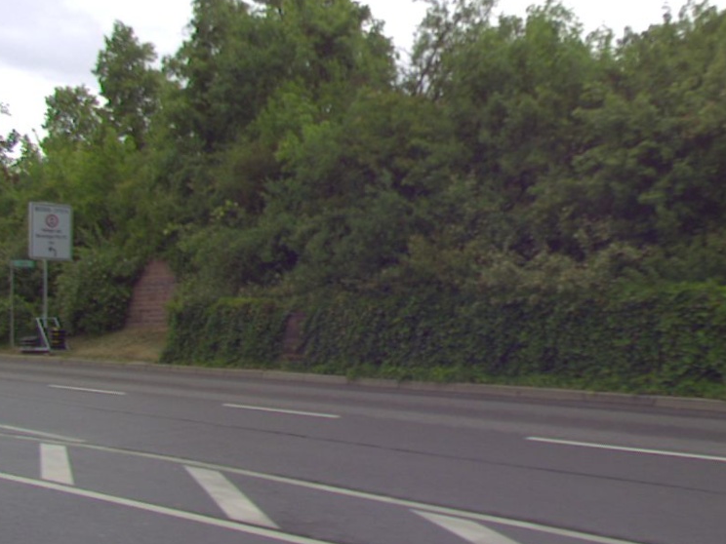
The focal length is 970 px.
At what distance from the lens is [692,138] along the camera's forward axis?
1412 cm

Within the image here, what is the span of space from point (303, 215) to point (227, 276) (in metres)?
3.41

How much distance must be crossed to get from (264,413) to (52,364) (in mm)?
15066

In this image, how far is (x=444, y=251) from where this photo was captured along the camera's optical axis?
17899 millimetres

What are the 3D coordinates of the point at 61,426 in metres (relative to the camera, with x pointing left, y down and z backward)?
(4.08, 2.05, -13.57)

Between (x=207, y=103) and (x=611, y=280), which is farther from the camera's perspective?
(x=207, y=103)

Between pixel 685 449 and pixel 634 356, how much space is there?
448 cm

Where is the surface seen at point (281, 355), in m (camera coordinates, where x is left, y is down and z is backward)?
(1.67, 1.71, -20.56)

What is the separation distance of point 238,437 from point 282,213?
39.7 ft

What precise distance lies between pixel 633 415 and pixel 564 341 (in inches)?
107

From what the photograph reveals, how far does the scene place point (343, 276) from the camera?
66.1 feet

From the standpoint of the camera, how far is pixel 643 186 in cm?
1503

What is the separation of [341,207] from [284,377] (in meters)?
3.92

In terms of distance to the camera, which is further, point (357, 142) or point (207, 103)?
point (207, 103)

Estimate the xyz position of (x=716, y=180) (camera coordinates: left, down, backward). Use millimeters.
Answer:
(-5399, -1359, -14514)

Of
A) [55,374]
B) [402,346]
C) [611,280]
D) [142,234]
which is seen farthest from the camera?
[142,234]

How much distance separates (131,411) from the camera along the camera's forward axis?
49.1 ft

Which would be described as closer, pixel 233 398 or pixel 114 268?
pixel 233 398

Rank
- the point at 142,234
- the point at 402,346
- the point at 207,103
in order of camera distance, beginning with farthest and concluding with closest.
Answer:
the point at 142,234
the point at 207,103
the point at 402,346

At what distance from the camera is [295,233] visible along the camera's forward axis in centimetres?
2150

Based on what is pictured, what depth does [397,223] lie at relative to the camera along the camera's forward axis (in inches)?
765

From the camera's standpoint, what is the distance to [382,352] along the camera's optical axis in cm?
1803

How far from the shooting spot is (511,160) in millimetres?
17800
